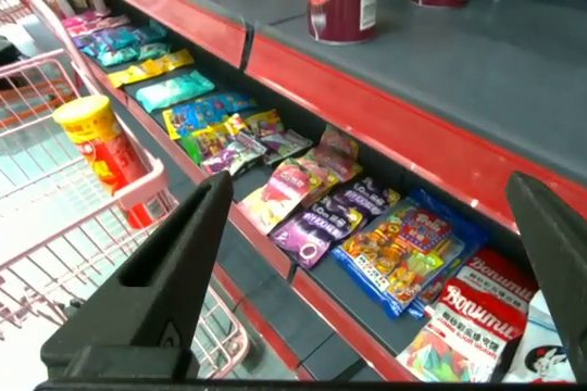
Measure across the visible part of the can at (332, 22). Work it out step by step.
Real size ≈ 5.8 cm
Opposite edges: (308, 22), (375, 22)
Apparent size = 375 − 308 = 67 px
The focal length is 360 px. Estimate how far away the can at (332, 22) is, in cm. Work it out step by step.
Depth = focal length × real size / apparent size = 360 × 5.8 / 67 = 31.2 cm
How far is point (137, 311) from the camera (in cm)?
7.2
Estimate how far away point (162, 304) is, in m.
0.08
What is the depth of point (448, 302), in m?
0.55
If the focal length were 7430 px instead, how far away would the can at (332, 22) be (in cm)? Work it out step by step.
Depth = focal length × real size / apparent size = 7430 × 5.8 / 67 = 643.2 cm
